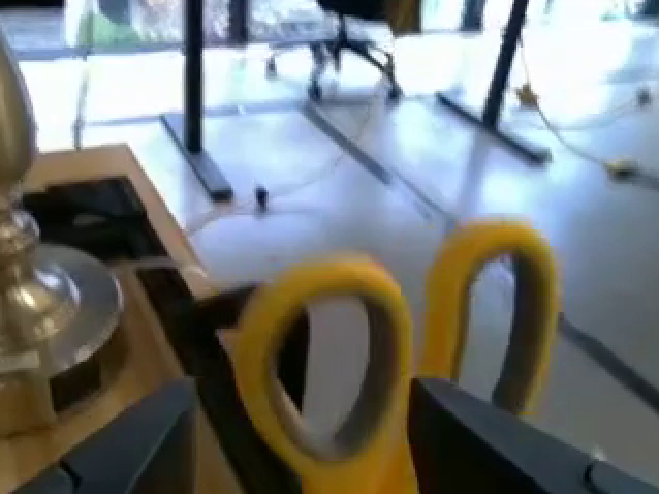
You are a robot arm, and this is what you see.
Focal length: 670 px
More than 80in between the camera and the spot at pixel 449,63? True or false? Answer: True.
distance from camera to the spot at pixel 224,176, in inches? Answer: 97.2in, roughly.
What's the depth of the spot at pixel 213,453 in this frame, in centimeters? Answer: Estimated at 31.3cm.
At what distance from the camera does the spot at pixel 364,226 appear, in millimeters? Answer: Roughly 2318mm from the viewpoint.
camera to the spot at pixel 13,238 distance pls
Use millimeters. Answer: I'd estimate 308mm.
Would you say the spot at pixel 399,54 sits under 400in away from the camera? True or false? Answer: True.
